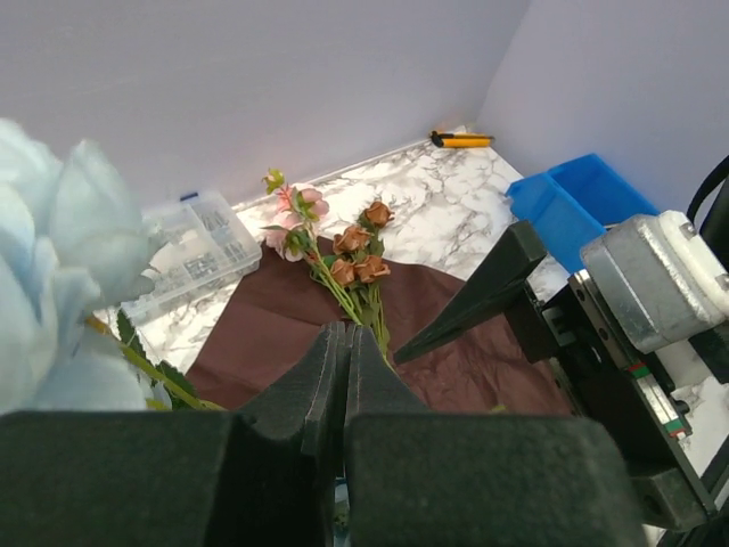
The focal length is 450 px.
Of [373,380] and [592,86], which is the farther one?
[592,86]

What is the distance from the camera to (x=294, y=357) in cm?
58.5

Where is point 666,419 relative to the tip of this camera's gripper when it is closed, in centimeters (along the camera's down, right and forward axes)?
(3.8, 12.8, 3.0)

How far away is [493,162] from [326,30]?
47.1 cm

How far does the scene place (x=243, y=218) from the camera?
2.293 ft

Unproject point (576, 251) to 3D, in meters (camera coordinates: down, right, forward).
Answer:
(-0.047, 0.353, 0.751)

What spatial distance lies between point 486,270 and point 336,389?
16.4 cm

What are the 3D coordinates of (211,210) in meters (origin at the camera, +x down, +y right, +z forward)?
(-0.100, -0.227, 0.645)

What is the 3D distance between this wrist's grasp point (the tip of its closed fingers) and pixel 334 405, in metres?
0.067

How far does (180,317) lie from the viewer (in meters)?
0.584

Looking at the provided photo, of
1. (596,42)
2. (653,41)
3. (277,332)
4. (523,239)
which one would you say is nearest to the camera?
(523,239)

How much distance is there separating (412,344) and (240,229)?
44.1 centimetres

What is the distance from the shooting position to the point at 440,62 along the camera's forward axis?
766 millimetres

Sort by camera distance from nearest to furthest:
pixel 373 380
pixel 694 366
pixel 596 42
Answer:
pixel 373 380, pixel 694 366, pixel 596 42

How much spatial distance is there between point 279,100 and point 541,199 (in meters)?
0.459

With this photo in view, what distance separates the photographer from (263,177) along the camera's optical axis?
71.3 cm

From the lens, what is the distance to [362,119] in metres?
0.754

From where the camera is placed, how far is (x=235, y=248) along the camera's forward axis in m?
0.635

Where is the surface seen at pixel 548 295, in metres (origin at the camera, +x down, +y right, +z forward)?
(0.028, 0.302, 0.747)

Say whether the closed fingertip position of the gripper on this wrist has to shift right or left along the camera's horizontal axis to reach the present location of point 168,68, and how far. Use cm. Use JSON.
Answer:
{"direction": "left", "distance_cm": 21.4}

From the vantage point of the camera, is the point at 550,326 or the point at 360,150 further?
the point at 360,150

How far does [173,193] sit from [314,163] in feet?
0.797

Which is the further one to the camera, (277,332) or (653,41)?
(653,41)

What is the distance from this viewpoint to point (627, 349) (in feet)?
0.624

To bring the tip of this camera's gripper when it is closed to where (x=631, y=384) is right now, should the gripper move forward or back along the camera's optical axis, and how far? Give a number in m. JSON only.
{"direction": "forward", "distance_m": 0.037}

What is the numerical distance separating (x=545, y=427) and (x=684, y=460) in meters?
0.190

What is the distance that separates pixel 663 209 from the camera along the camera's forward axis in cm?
75.9
